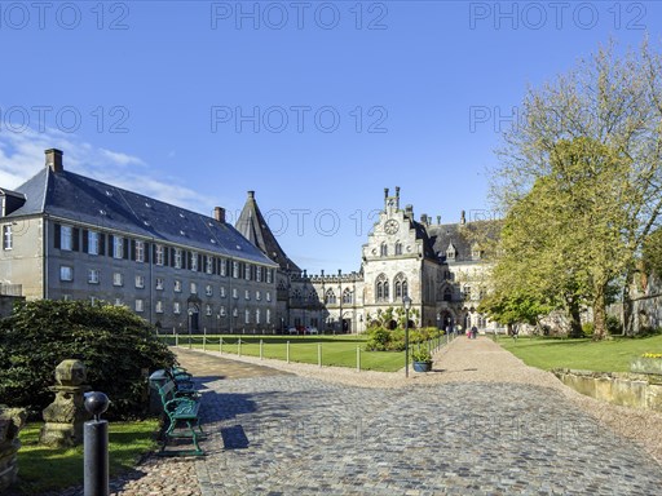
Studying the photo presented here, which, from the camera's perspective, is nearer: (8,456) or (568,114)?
(8,456)

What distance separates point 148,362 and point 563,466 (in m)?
8.24

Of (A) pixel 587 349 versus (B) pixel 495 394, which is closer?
(B) pixel 495 394

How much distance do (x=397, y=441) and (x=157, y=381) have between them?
4391 mm

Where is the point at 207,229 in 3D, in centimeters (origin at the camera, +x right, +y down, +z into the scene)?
(-1367, -207, 6322)

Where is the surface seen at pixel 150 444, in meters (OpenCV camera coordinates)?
(-2.89, 3.16, 9.17)

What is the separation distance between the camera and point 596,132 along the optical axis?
30.7 metres

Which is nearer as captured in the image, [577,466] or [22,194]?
[577,466]

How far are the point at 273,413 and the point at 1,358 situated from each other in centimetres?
535

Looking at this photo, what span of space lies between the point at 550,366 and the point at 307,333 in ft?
190

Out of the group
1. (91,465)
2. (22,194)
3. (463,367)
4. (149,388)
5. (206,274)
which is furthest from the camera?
(206,274)

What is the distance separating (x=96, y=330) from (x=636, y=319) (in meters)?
38.0

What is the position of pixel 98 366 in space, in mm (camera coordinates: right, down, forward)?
(-4469, 2279, 11020)

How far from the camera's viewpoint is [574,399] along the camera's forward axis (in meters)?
14.7

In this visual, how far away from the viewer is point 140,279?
4812 centimetres

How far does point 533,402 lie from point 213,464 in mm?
8805

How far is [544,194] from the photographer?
30.4 metres

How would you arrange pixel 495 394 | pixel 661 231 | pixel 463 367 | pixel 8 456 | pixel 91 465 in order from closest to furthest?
pixel 91 465 < pixel 8 456 < pixel 495 394 < pixel 463 367 < pixel 661 231

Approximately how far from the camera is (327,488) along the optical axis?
6.93m

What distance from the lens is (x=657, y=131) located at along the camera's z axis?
2836cm

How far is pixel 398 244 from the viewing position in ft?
250

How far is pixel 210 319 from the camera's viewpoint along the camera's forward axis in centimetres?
5761

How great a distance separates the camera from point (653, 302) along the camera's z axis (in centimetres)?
3530
